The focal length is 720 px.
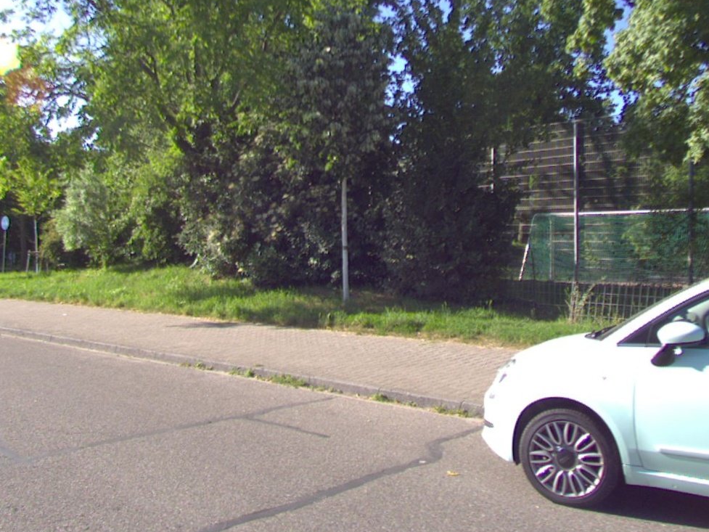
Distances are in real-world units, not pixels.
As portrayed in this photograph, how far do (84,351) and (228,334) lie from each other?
236 centimetres

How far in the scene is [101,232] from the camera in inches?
841

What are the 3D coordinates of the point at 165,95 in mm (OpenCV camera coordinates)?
(-4264, -3736, 15953)

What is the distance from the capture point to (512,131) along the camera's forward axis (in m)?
12.8

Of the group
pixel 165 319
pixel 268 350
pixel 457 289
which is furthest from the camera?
pixel 165 319

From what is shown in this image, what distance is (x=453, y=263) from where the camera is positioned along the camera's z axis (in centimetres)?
1317

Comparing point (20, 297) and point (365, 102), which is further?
point (20, 297)

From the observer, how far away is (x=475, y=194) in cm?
1360

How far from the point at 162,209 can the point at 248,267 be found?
14.5ft

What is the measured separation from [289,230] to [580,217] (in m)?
7.04

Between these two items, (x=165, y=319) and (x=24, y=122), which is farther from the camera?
(x=24, y=122)

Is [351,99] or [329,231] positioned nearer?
[351,99]

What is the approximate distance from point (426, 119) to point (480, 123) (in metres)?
1.07

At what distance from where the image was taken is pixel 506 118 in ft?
44.2

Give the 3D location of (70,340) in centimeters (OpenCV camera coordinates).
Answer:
(-474, 122, 1183)

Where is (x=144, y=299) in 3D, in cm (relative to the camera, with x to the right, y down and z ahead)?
(-507, 79, 1727)

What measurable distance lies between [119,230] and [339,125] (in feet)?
36.9

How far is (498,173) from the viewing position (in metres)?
13.0

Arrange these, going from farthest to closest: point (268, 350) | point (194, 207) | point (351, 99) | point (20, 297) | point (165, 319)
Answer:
point (20, 297), point (194, 207), point (165, 319), point (351, 99), point (268, 350)

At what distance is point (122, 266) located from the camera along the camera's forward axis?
23.2 metres

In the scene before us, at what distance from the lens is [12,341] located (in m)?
12.6

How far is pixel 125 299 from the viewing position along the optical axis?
54.8 ft

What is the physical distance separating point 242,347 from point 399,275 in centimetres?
410
